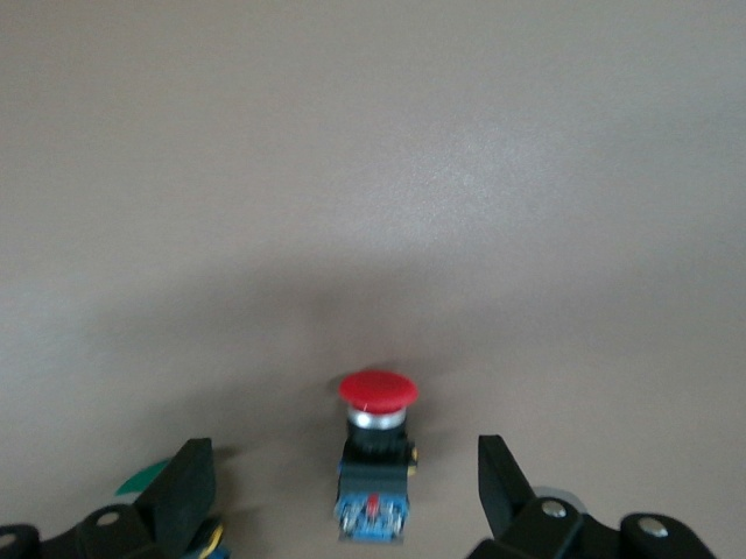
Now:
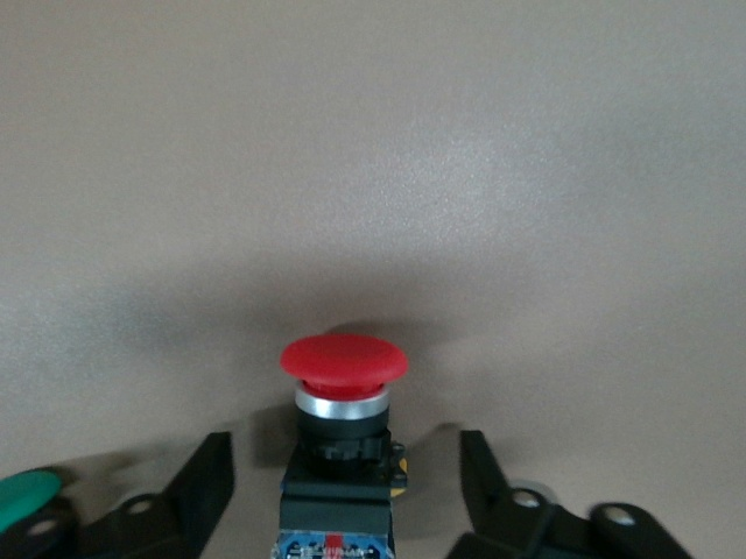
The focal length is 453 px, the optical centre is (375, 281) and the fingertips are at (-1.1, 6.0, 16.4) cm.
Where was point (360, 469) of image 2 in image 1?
[388, 457]
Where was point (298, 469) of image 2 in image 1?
[350, 457]
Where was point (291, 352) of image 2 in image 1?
[344, 385]
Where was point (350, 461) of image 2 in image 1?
[382, 453]
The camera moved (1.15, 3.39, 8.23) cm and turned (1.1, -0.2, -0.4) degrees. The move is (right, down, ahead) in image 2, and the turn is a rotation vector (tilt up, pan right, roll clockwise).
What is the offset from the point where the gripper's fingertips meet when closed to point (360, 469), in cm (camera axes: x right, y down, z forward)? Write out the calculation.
Same point in image 1: (388, 457)
Lens distortion: small
Corrected for the turn = (388, 457) rotated by (-1.1, 0.2, 0.4) degrees = (388, 467)
Parallax in x = 388 - 360 = 28 px
Pixels from centre = 388 - 375 = 13 px
Depth = (focal length · move right - pixels from centre · move ahead) / parallax = (453 · 1.15 - 13 · 8.23) / 28 = (520.95 - 106.99) / 28 = 413.96 / 28 = 14.8 cm
Right of the camera = (x - centre x) · depth / focal length = (360 - 375) · 14.8 / 453 = -0.5 cm
Down from the camera = (y - centre y) · depth / focal length = (469 - 281) · 14.8 / 453 = 6.1 cm
From the fingertips = (right, down, depth) - fingertips = (-0.5, 6.1, 14.8) - (-1.1, 6.0, 16.4) = (0.6, 0.1, -1.6) cm
Would closing now pinch that exact spot? yes
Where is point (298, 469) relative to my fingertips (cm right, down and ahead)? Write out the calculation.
Same point in image 1: (350, 457)
Lens distortion: small
Corrected for the turn = (350, 457) rotated by (-1.1, 0.2, 0.4) degrees = (350, 467)
Parallax in x = 350 - 298 = 52 px
Pixels from centre = 350 - 375 = -25 px
Depth = (focal length · move right - pixels from centre · move ahead) / parallax = (453 · 1.15 - (-25) · 8.23) / 52 = (520.95 - (-205.75)) / 52 = 726.7 / 52 = 14.0 cm
Right of the camera = (x - centre x) · depth / focal length = (298 - 375) · 14.0 / 453 = -2.4 cm
Down from the camera = (y - centre y) · depth / focal length = (469 - 281) · 14.0 / 453 = 5.8 cm
From the fingertips = (right, down, depth) - fingertips = (-2.4, 5.8, 14.0) - (-1.1, 6.0, 16.4) = (-1.3, -0.2, -2.4) cm
Would closing now pinch that exact spot? yes
